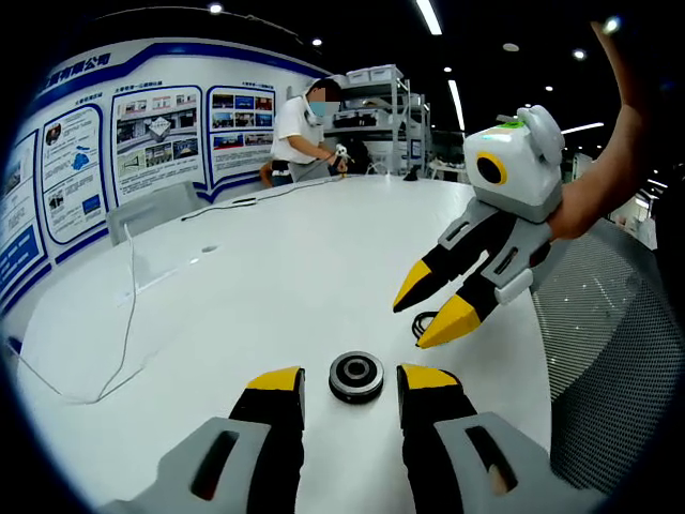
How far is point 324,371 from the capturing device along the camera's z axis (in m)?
0.181

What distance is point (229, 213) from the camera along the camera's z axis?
72.1 centimetres

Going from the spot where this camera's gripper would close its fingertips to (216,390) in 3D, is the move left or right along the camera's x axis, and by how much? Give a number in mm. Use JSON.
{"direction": "left", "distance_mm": 119}

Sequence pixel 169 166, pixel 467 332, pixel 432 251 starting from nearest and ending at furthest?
1. pixel 467 332
2. pixel 432 251
3. pixel 169 166

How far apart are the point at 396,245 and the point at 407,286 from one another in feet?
0.778

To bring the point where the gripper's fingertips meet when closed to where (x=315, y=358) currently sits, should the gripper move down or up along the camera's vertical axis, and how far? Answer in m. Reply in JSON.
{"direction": "down", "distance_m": 0.029}

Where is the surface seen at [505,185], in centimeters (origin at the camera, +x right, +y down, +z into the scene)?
(11.0, -5.4, 12.4)

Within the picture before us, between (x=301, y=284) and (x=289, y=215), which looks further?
(x=289, y=215)

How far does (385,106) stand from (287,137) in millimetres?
2849

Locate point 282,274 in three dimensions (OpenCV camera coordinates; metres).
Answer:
(-0.099, 0.017, 0.331)

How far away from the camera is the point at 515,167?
0.107 m

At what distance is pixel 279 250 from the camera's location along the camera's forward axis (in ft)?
1.364

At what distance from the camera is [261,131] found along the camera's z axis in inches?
86.35

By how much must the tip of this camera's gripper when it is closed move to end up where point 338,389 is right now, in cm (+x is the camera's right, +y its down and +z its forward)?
(-1.1, 3.4, 3.3)

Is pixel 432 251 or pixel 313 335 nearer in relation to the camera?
pixel 432 251

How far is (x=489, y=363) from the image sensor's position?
0.170 metres

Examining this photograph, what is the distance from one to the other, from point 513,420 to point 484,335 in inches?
4.11

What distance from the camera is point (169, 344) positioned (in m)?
0.191

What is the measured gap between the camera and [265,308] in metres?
0.259

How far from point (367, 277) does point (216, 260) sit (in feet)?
0.936

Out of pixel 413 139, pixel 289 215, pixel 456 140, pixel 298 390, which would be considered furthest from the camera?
pixel 456 140

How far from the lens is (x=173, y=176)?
148.8cm

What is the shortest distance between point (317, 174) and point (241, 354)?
1.617 metres

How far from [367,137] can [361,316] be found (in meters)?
3.232

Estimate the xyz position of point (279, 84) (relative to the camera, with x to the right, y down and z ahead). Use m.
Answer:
(-0.862, -2.255, 2.109)

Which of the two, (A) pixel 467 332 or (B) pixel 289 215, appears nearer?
(A) pixel 467 332

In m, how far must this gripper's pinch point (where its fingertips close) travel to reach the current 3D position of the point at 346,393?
0.047
